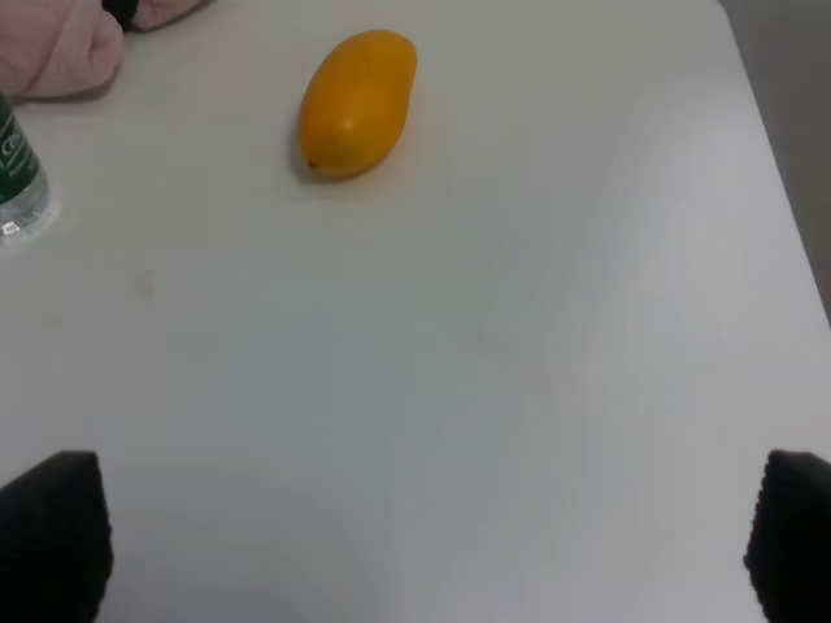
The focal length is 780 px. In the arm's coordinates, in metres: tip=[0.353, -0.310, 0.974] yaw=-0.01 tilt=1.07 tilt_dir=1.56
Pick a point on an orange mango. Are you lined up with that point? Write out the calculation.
Orange mango: pixel (357, 103)
Going straight down, the gripper lands: below the picture
Error right in the picture ≈ -0.037 m
Error up in the picture ≈ 0.340 m
Picture right, in the arm's axes = (cos(yaw), sin(yaw)) = (cos(-0.01), sin(-0.01)) = (1.000, -0.010)
Picture up, in the arm's axes = (-sin(yaw), cos(yaw)) = (0.010, 1.000)
Move = error right × picture right + error up × picture up = -0.037 × (1.000, -0.010) + 0.340 × (0.010, 1.000) = (-0.034, 0.340) m
Target = tip + move = (0.353, -0.310) + (-0.034, 0.340) = (0.319, 0.030) m
Length of the move = √((-0.034)² + 0.340²) = 0.342 m
Lined up (within 0.02 m)? 0.342 ≥ 0.02, so no
